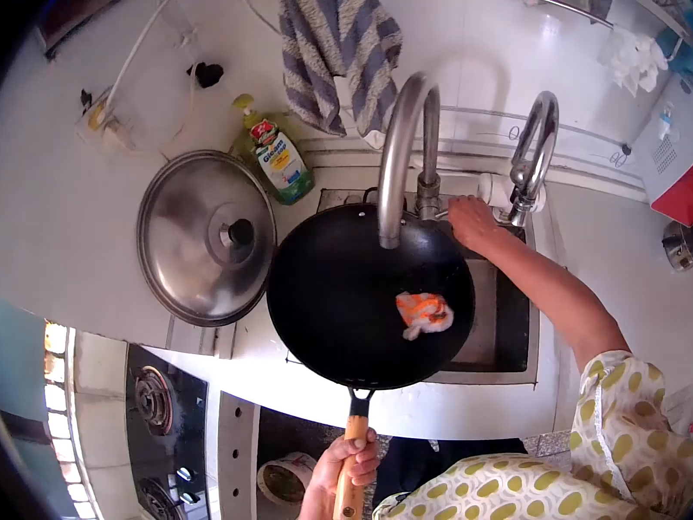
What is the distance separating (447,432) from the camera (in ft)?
1.286

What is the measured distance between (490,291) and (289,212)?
1.801 feet

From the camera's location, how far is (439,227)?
0.493m

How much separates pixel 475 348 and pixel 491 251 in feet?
1.154

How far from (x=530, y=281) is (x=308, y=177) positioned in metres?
0.514

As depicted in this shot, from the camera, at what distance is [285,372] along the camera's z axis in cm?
50.7

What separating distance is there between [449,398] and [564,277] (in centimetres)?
30.2

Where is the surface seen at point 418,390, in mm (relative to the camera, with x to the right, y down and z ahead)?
(126, 241, 435)

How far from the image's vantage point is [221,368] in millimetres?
541

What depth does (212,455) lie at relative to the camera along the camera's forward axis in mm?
468

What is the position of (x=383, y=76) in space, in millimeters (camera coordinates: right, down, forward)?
(34, -187, 225)

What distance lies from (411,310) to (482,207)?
0.239 metres

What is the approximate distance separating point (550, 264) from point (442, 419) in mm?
330

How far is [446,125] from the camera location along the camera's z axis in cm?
47.6

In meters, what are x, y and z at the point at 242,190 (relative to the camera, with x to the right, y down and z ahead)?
(-0.214, -0.139, 0.506)

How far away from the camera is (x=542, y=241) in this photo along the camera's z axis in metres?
0.468

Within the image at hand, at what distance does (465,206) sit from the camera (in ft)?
1.257

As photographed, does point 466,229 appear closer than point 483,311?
Yes

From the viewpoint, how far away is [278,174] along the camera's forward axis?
539mm
